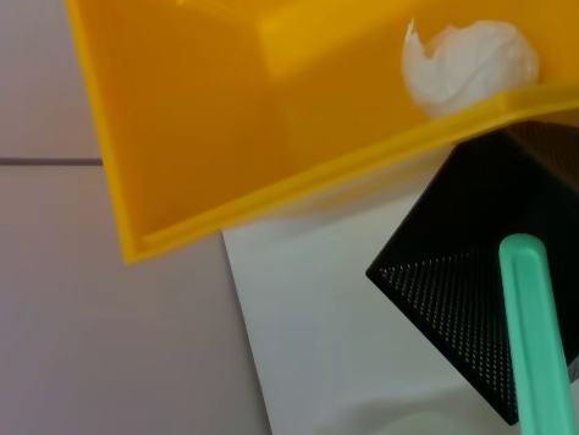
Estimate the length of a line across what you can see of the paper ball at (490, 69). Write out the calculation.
Real size ≈ 5.6 cm
Edge pixels: (402, 69), (539, 69)
Size in the image = 539 - 402 = 137 px
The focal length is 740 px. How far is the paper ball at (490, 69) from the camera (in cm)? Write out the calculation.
Depth = focal length × real size / size in the image = 740 × 5.6 / 137 = 30.2 cm
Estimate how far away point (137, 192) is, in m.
0.31
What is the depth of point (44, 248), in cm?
34.8
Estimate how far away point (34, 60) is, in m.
0.37
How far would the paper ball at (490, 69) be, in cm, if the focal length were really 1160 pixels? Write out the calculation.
Depth = focal length × real size / size in the image = 1160 × 5.6 / 137 = 47.4 cm
